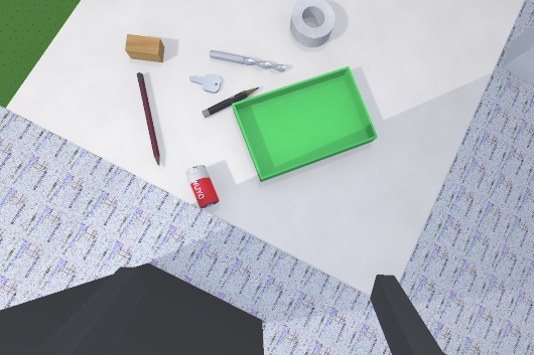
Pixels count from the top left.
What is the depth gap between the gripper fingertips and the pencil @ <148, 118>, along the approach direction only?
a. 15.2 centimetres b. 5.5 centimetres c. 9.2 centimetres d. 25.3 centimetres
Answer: d
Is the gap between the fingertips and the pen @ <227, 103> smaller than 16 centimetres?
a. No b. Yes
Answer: a
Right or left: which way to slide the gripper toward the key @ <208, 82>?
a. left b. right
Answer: a
